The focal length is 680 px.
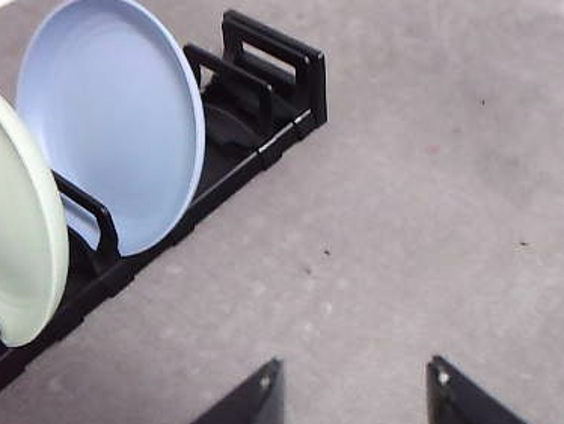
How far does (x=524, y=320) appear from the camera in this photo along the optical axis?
0.507 m

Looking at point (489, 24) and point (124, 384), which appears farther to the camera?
point (489, 24)

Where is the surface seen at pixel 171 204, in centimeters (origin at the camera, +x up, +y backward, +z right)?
(0.5, -53.7, -8.4)

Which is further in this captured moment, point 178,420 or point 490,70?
point 490,70

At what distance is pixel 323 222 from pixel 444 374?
47.4 centimetres

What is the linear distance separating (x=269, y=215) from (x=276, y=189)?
1.24 inches

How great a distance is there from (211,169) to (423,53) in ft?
0.920

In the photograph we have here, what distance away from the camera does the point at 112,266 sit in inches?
21.55

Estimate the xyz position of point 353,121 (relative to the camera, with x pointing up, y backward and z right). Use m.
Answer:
(0.089, -0.676, 0.071)

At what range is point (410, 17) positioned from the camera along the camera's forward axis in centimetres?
78.8

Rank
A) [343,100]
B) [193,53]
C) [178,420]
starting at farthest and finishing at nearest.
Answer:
[343,100] → [193,53] → [178,420]

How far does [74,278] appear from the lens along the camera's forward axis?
0.547 metres

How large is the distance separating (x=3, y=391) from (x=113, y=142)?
204 millimetres

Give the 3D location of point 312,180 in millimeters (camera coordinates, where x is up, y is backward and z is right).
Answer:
(29, -625, 28)

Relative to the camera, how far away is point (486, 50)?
29.05 inches

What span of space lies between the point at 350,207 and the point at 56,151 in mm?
247

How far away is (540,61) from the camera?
0.720 metres

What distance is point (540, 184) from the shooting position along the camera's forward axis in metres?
0.599

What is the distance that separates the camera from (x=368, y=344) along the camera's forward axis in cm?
50.3

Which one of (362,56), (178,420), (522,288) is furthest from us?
(362,56)

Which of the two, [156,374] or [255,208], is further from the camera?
[255,208]

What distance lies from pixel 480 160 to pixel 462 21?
227 mm

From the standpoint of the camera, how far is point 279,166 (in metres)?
0.640
